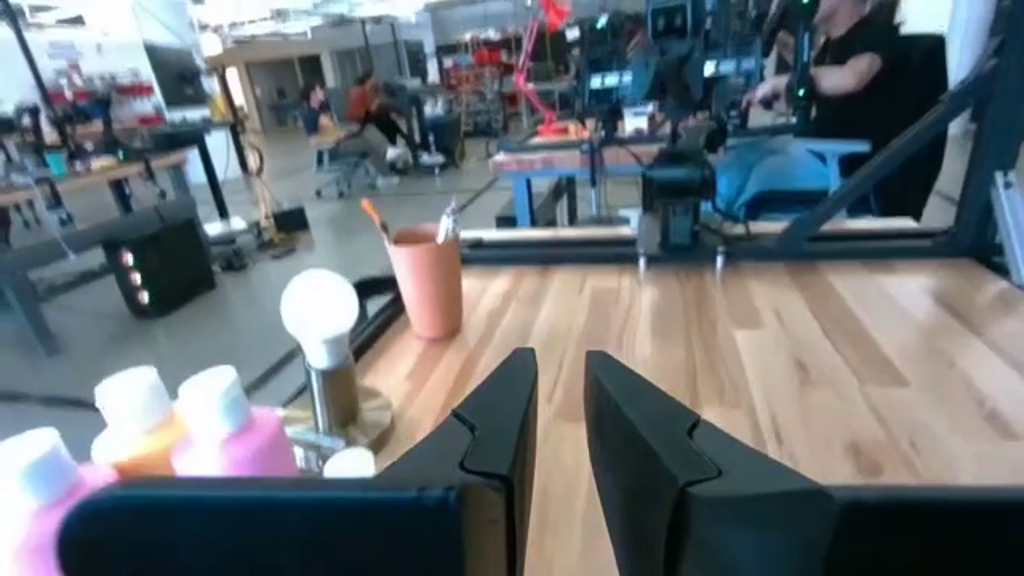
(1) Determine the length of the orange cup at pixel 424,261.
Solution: Around 5 inches
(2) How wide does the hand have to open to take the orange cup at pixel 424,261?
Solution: Around 3 inches
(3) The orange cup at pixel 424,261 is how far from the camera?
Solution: Around 22 inches
